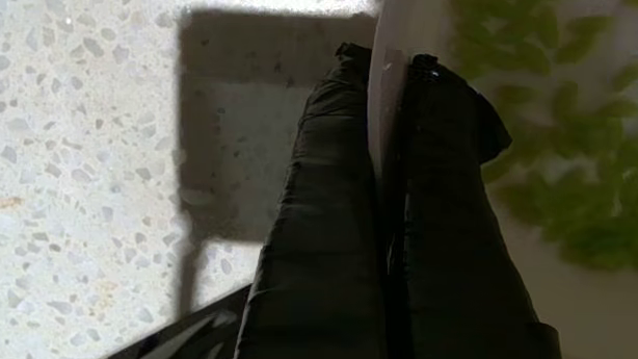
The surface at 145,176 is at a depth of 6.2in.
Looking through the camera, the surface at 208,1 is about 5.5in away.
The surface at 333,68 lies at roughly 5.7in from the camera.
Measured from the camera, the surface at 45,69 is 5.9in away.
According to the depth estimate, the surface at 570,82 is 5.0in from the camera.
